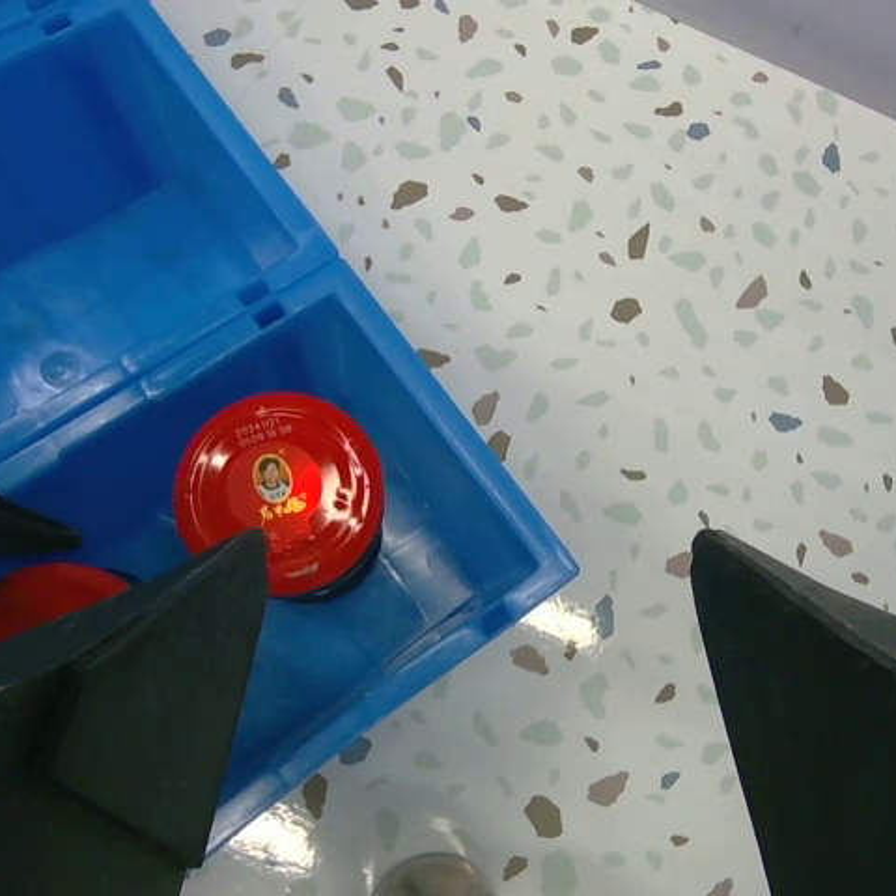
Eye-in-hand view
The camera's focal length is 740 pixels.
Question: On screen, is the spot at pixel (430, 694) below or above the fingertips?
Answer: The spot at pixel (430, 694) appears below the fingertips in the 2D image.

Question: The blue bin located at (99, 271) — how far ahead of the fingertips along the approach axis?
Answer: Close to 24 centimeters.

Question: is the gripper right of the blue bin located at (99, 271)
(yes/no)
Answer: Yes

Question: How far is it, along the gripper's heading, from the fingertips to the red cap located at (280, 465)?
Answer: Approximately 7 centimeters.

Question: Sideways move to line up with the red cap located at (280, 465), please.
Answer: It's 6 centimeters left.

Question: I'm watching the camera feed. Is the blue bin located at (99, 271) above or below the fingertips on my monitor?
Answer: The blue bin located at (99, 271) appears above the fingertips in the camera image.

